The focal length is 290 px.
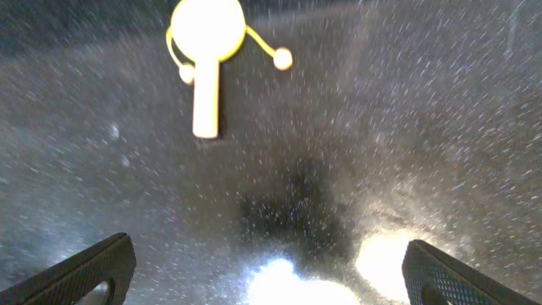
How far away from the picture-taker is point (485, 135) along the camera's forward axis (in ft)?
0.573

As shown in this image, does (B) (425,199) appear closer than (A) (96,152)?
Yes

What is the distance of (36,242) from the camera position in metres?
0.204

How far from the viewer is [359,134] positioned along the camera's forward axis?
0.183 meters

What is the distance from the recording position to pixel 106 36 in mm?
210

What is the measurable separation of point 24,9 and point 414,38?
11.43 inches

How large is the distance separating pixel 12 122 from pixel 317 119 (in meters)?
0.229

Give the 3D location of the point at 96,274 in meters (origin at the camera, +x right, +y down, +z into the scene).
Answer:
(-0.046, 0.032, 0.075)

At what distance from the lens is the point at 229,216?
0.617 ft

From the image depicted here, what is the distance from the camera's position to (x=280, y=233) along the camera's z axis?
0.183 m

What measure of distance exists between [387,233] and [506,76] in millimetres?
122

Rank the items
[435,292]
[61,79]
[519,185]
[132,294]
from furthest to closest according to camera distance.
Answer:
1. [61,79]
2. [132,294]
3. [519,185]
4. [435,292]

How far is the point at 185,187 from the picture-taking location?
0.193 m

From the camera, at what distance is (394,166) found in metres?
0.179

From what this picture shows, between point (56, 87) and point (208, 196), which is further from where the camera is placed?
point (56, 87)

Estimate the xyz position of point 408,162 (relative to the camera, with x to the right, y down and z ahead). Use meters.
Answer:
(0.086, 0.006, 0.178)

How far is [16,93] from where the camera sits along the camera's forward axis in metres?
0.215

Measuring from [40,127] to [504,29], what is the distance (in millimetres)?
326

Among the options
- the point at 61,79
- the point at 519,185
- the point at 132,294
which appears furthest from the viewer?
the point at 61,79

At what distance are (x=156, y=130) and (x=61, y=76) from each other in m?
0.090

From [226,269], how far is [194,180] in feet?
0.205

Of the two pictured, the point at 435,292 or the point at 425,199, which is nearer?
the point at 435,292

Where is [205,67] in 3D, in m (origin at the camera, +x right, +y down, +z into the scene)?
(-0.042, -0.055, 0.182)
